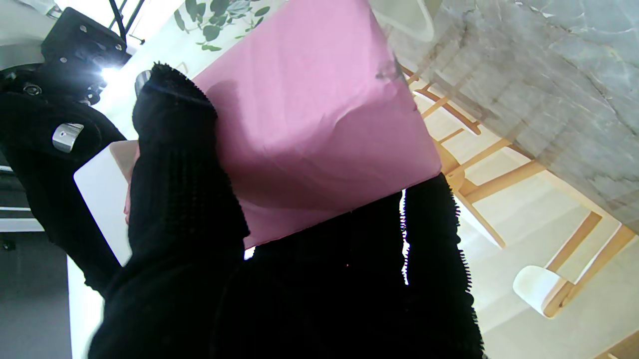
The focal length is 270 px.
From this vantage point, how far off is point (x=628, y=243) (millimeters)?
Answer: Close to 303 mm.
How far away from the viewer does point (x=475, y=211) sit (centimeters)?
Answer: I'd say 38.0 cm.
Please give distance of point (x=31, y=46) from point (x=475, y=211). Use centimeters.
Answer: approx 48.7 cm
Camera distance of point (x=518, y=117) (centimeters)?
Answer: Estimated at 32.1 cm.
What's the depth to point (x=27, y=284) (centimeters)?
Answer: 218.6 cm.
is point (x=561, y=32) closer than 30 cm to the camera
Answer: yes
